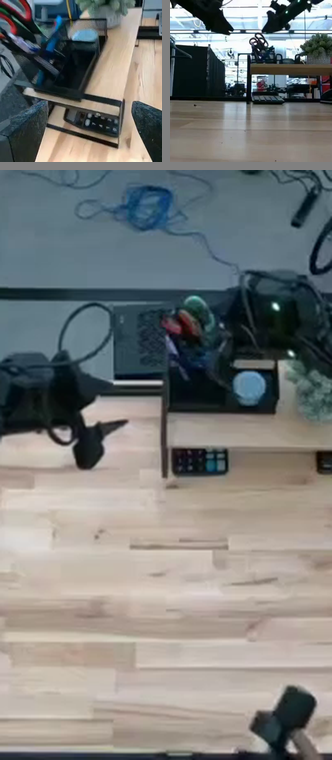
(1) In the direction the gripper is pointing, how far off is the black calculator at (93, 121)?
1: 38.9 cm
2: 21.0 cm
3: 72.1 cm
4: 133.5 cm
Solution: 2
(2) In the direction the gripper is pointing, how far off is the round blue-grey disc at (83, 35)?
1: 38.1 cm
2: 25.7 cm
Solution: 2
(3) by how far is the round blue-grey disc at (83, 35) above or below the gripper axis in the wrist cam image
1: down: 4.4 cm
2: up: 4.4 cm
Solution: 2
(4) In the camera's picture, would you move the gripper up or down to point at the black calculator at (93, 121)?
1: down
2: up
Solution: 1
